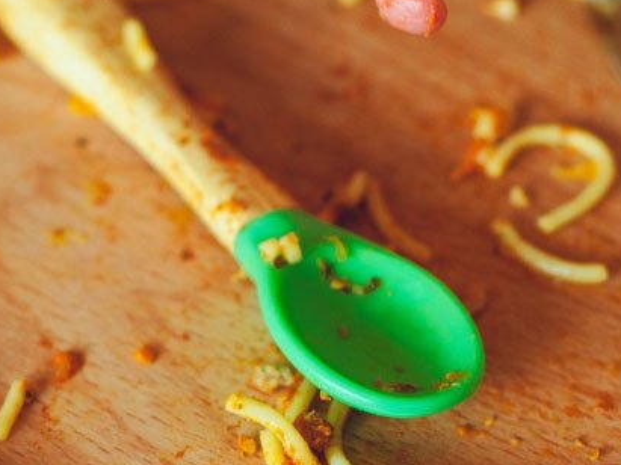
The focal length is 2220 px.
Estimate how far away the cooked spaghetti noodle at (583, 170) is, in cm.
44.2
